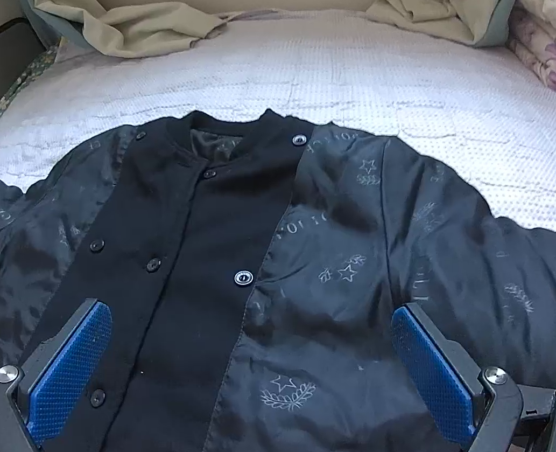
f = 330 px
Quick sanity check: the bed located at <361, 68> more than 62 cm out from the camera?
Options: No | Yes

No

Estimate the true distance between point <170, 112> and the whole black jacket located at <253, 299>.
Options: 57.7 cm | 34.6 cm

34.6 cm

Next, the distance between point <366, 191> and the bed located at <361, 68>.
Options: 59.0 cm | 31.7 cm | 17.1 cm | 109.6 cm

31.7 cm

From where the camera sits, does point <75, 108> lie nearer than the whole black jacket located at <253, 299>?
Options: No | Yes

No

How far is point <30, 235> to point <75, 108>?
Options: 19.4 cm | 80.8 cm | 39.6 cm

39.6 cm

I'd like the distance from the camera to point <170, 112>.
Options: 46.3 cm | 67.9 cm

46.3 cm

